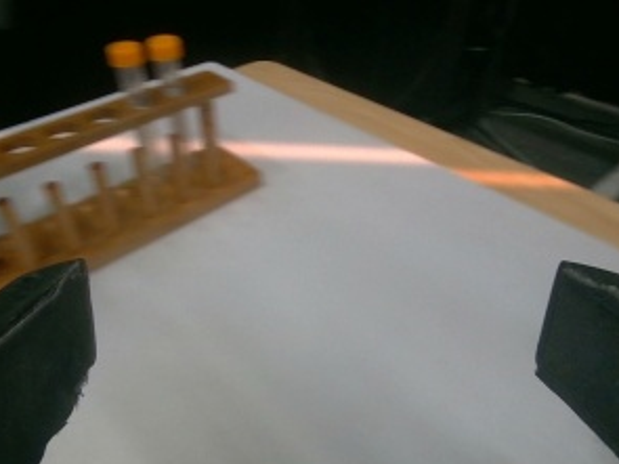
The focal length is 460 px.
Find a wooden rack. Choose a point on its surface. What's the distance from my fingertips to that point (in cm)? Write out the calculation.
Where the fingertips would meet: pixel (303, 278), depth: about 11.2 cm
Wooden rack: pixel (97, 227), depth: about 34.3 cm
Forward = object depth - fingertip depth = 34.3 - 11.2 = 23.1 cm
Right of the fingertips: about -13.7 cm
Down from the fingertips: about -2.4 cm
Total distance = sqrt(forward^2 + right^2 + down^2) = sqrt(23.1^2 + (-13.7)^2 + (-2.4)^2) = 27.0 cm
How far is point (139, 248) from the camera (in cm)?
34.8
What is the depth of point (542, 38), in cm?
185.5
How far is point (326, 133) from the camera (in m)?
0.472
